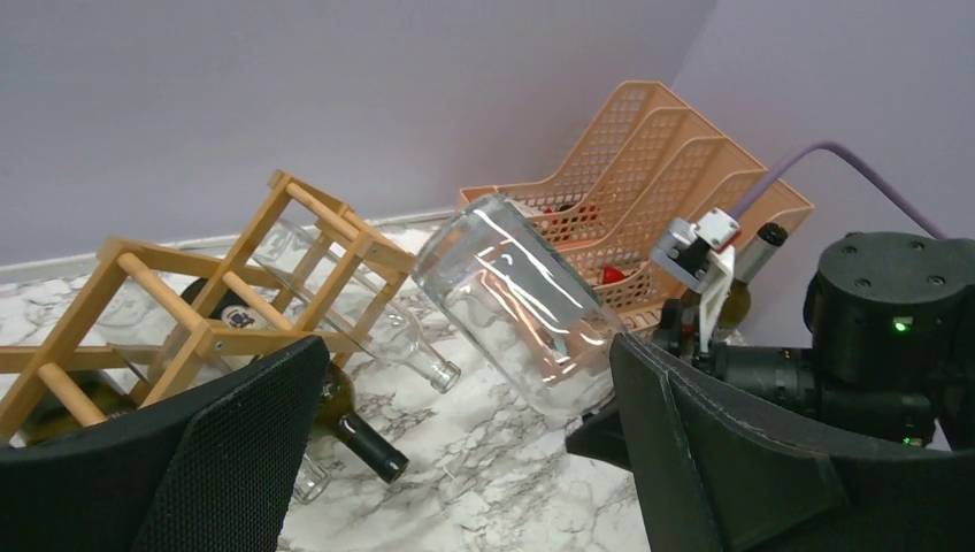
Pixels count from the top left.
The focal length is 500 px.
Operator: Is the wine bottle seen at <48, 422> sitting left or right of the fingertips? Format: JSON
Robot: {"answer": "left"}
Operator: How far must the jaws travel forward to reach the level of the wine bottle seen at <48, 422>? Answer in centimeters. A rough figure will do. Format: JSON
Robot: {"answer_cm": 9}
